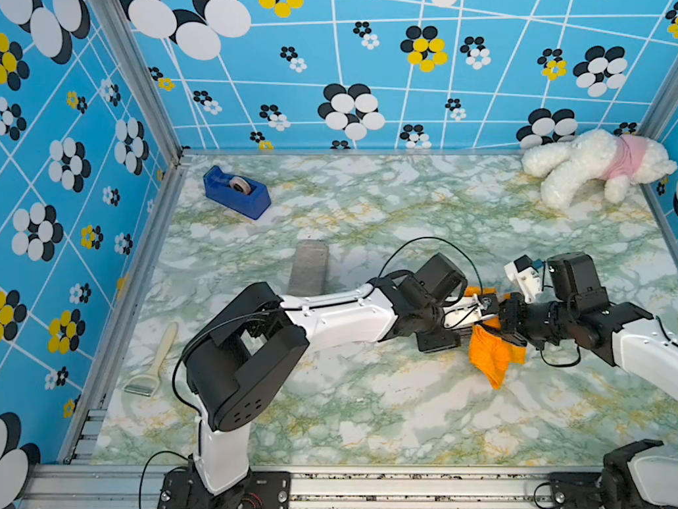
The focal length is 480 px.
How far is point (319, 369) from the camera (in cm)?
88.3
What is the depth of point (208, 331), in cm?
50.9
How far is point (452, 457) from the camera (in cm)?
79.2
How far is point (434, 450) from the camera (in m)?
0.801
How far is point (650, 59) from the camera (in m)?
1.050
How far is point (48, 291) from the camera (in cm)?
80.4
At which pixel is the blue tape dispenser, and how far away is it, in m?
(250, 199), 1.056 m
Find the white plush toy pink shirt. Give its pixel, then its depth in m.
(617, 161), 1.081 m
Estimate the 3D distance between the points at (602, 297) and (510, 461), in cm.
32.1
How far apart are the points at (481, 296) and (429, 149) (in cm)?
57.3
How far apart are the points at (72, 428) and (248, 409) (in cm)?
59.3
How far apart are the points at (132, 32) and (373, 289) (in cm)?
77.1
